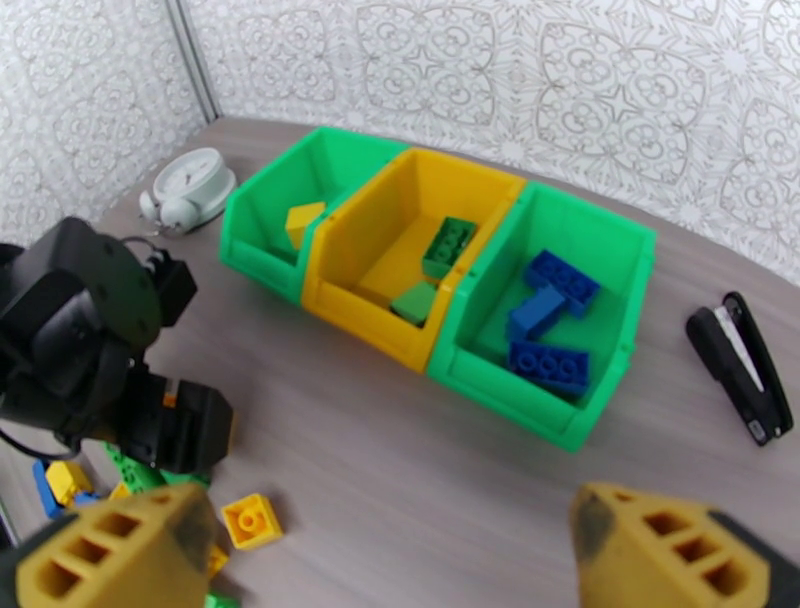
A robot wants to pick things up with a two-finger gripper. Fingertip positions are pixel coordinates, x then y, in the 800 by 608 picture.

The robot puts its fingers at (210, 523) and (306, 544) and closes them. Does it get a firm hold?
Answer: No

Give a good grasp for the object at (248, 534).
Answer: [[247, 569], [265, 478]]

